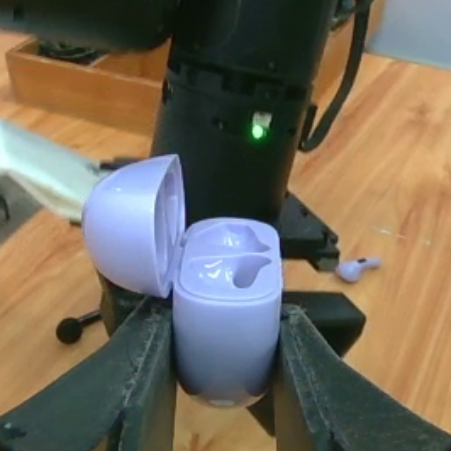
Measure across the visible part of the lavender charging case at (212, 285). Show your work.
Actual size ≈ 4.7 cm
Opposite edges: (126, 167), (272, 367)
Apparent size = √((272 - 126)² + (367 - 167)²) = 248 px
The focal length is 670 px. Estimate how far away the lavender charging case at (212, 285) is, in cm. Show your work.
Depth = focal length × actual size / apparent size = 670 × 4.7 / 248 = 12.7 cm
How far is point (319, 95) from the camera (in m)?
0.626
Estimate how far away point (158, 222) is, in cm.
12.1
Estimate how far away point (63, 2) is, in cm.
20.1
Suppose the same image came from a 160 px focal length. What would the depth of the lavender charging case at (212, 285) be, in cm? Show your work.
Depth = focal length × actual size / apparent size = 160 × 4.7 / 248 = 3.0 cm
